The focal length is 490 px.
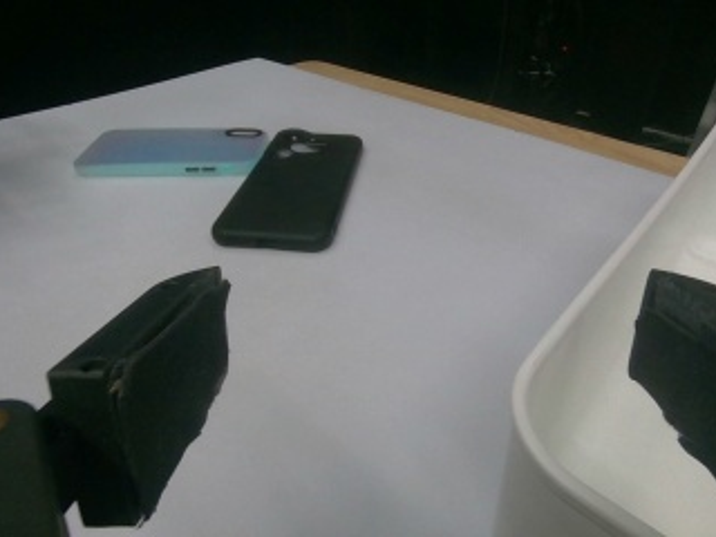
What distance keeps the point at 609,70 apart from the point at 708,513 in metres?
1.92

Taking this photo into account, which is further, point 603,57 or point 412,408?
point 603,57

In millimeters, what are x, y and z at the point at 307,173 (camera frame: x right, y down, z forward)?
(-37, -71, 363)

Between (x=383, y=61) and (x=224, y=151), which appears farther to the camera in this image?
(x=383, y=61)

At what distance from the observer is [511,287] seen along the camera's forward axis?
0.27m

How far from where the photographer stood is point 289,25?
147.0cm

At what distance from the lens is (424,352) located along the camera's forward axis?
0.763 ft

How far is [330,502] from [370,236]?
0.17m

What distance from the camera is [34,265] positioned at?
30.0cm

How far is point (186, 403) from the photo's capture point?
8.0 centimetres

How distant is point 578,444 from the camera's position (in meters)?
0.19

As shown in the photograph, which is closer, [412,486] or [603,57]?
[412,486]

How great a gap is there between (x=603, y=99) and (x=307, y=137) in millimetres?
1760

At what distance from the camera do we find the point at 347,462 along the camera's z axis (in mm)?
189

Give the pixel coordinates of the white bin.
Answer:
(580, 370)

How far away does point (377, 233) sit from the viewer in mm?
315

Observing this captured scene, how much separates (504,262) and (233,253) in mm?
164

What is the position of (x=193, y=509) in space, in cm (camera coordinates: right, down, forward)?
(-5.9, 8.7, 17.7)
